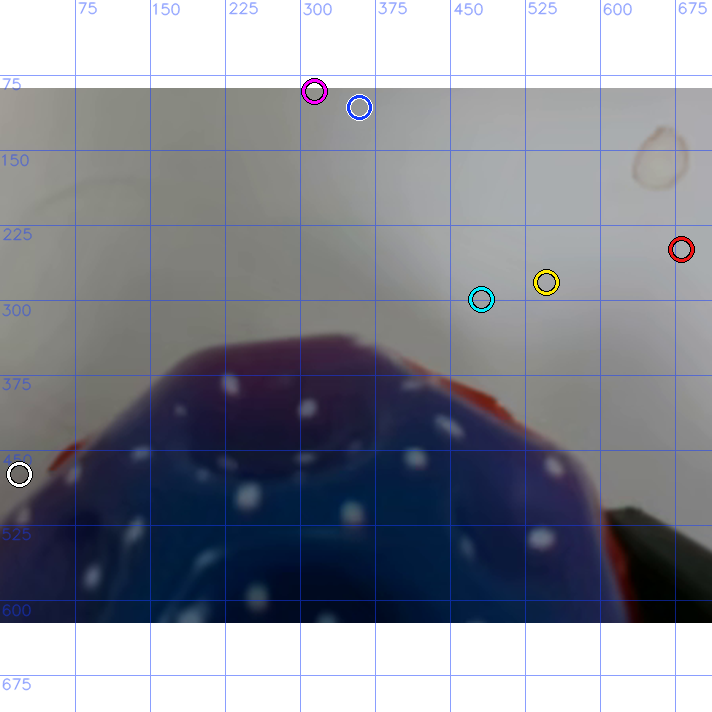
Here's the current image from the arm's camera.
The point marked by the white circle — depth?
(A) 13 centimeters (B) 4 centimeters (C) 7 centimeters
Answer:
A
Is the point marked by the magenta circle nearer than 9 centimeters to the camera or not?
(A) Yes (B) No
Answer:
B
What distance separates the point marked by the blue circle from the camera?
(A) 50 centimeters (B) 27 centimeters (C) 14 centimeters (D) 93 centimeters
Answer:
C
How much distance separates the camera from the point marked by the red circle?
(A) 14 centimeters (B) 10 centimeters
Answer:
A
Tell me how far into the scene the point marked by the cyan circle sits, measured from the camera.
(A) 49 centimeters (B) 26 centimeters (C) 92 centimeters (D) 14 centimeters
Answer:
D
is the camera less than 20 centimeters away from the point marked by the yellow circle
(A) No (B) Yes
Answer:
B
